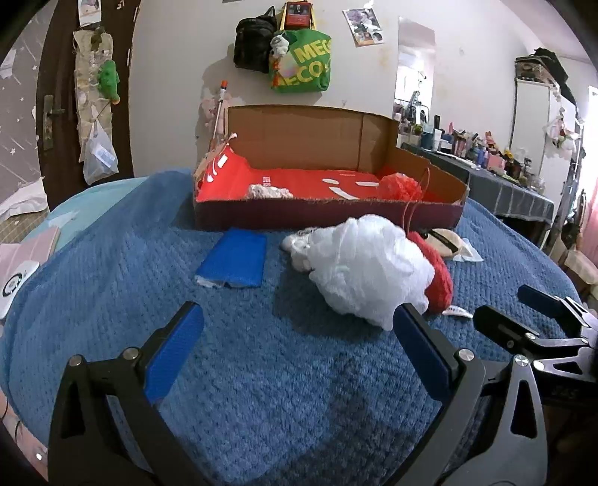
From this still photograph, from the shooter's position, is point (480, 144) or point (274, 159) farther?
point (480, 144)

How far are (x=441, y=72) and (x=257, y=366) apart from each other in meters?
1.859

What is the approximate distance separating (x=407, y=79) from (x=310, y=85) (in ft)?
2.239

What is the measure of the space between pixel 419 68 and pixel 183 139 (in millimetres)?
1619

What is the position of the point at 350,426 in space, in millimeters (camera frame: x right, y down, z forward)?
(28, 96, 87)

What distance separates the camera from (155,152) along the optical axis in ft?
4.112

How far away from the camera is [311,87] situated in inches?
41.24

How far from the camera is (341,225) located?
13.4 centimetres

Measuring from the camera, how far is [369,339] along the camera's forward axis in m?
0.139

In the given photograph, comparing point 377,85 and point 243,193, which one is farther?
point 377,85

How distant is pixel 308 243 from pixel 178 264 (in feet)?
0.399

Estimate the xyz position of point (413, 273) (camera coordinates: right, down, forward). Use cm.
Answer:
(6.6, 2.0, 11.8)

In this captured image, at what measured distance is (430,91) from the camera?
1.135 metres

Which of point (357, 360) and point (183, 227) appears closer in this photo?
point (357, 360)

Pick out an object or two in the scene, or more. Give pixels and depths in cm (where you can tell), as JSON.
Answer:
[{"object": "cardboard box", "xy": [328, 214], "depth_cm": 24.8}, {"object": "red plush", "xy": [439, 278], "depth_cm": 14.5}, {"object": "red mesh ball", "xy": [400, 187]}, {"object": "blue cloth", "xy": [233, 258], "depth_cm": 19.6}, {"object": "white mesh puff", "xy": [368, 268]}]

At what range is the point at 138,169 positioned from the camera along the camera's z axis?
1.294 meters

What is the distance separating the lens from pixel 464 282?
7.50 inches

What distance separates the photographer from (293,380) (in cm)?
11.3
